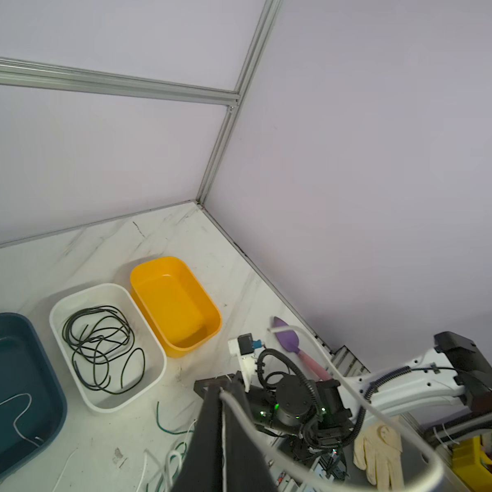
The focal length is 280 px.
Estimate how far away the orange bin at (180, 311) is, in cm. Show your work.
True size: about 24.4 cm
Opposite edges: (149, 261), (200, 345)
Size in pixels = sqrt((200 - 149)^2 + (345 - 261)^2) = 98 px
Depth = focal length * true size / size in pixels = 280 * 24.4 / 98 = 69.7 cm
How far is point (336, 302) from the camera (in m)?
0.866
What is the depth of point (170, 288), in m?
0.774
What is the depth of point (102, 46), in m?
0.557
